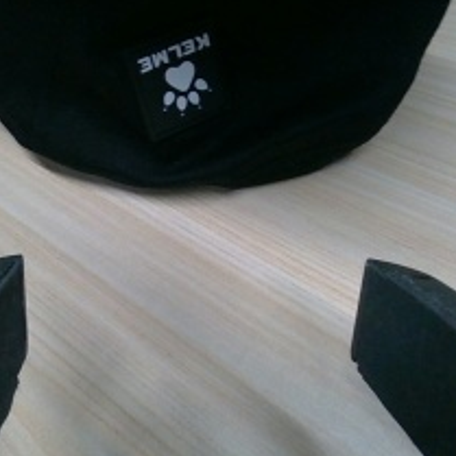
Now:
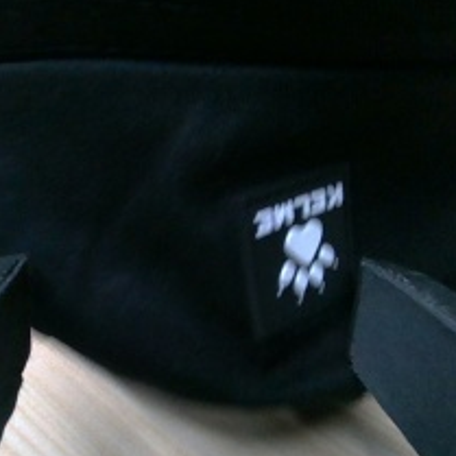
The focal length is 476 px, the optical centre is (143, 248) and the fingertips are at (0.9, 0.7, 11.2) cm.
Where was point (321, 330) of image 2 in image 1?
[207, 137]
